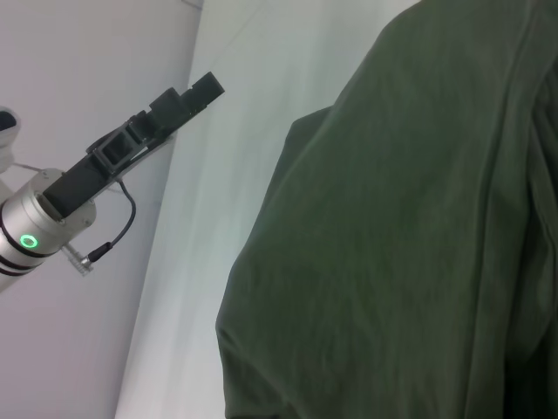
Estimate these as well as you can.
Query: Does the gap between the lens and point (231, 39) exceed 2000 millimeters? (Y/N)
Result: N
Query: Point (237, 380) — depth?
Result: The camera is 321 millimeters from point (237, 380).
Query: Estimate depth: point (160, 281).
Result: Maybe 798 millimeters.
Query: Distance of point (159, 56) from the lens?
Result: I'd estimate 1006 millimeters.
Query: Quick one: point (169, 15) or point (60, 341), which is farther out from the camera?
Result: Point (169, 15) is the farther one.
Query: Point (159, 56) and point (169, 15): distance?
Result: Somewhere around 86 millimeters.
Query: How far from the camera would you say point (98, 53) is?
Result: 953 millimeters or so.
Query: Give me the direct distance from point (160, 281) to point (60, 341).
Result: Somewhere around 218 millimeters.
